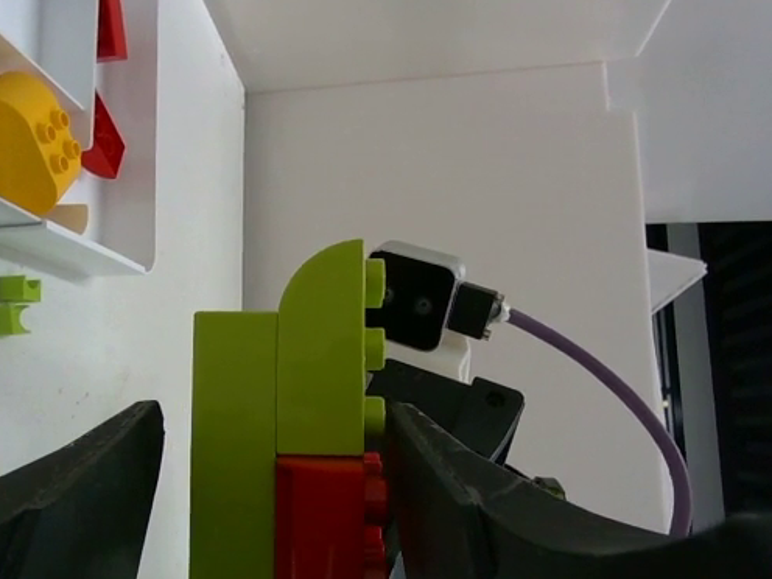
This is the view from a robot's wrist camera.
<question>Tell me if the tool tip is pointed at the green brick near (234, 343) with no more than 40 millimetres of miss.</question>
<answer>yes</answer>
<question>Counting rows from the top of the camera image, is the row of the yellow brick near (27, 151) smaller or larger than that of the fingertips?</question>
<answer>smaller</answer>
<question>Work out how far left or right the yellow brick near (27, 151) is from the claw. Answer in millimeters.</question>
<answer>left by 128 millimetres</answer>
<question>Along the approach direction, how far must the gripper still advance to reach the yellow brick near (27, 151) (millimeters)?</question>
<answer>roughly 177 millimetres</answer>
